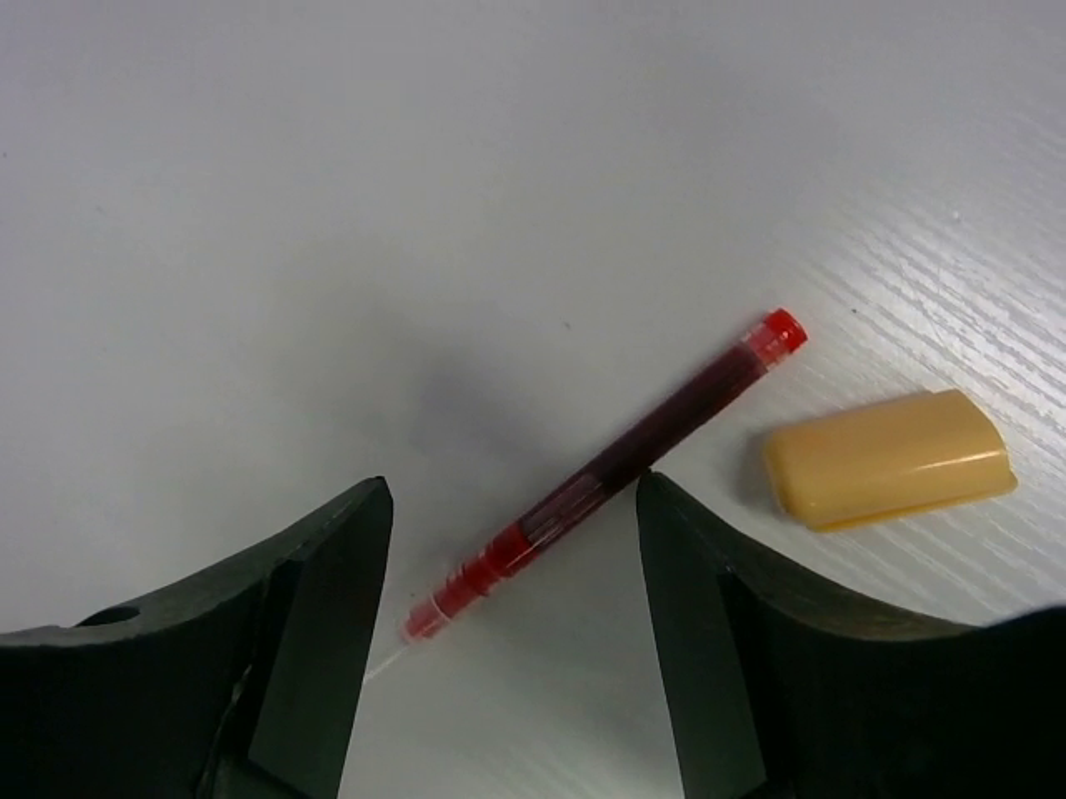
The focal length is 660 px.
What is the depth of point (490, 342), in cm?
15.3
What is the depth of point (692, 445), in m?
0.144
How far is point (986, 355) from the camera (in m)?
0.132
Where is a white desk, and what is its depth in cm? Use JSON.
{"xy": [250, 200], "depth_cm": 16.4}
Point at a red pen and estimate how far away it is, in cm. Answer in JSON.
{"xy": [608, 475], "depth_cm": 14.7}
